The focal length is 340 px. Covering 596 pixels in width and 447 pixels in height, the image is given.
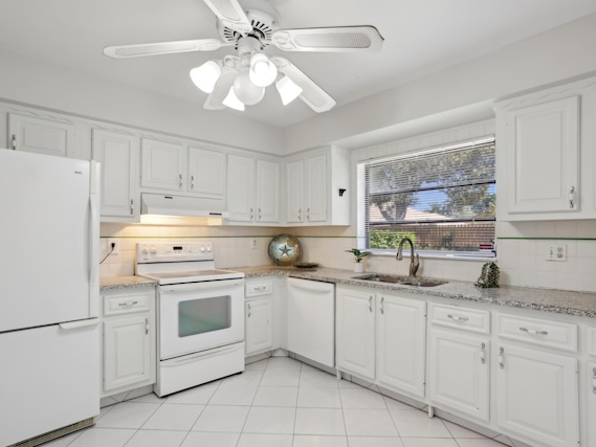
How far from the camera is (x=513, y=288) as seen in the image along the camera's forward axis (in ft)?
7.70

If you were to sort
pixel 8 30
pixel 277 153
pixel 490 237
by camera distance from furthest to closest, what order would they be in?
pixel 277 153, pixel 490 237, pixel 8 30

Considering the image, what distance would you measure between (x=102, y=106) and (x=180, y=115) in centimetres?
65

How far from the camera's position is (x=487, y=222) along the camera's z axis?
2.69 m

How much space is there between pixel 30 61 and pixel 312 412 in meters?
3.17

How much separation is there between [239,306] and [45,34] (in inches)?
94.7

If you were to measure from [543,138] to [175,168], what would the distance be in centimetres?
285

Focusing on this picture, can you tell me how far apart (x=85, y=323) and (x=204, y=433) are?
1028 millimetres

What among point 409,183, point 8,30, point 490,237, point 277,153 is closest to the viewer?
point 8,30

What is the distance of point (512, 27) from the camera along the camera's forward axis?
2.02 meters

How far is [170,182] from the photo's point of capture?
314 centimetres

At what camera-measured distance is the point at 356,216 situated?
3627 millimetres

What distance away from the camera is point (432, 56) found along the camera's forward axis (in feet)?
7.72

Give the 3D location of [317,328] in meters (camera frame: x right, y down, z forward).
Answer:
(0.18, 0.95, 3.13)

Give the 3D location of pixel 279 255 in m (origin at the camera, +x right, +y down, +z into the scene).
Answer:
(-0.21, 0.37, 3.90)

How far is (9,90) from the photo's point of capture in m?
2.36

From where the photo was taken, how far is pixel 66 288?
214 cm

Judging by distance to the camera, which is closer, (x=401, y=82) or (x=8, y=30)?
(x=8, y=30)

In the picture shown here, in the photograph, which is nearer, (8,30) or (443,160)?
(8,30)

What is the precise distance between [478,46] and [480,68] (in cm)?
15

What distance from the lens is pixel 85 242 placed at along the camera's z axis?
2.22 metres

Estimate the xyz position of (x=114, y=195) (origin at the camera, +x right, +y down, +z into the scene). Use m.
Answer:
(-1.49, -0.23, 2.81)
